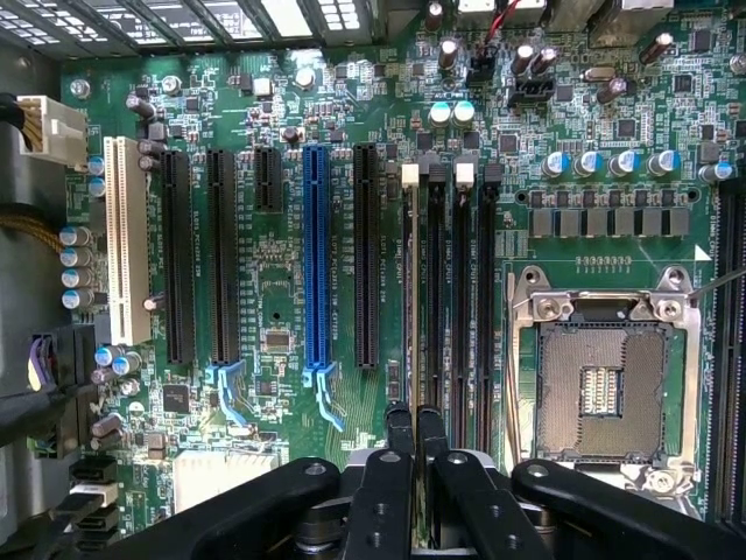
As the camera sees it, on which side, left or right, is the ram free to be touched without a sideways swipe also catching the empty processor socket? Left.
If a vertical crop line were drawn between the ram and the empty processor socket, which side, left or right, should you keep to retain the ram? Left.
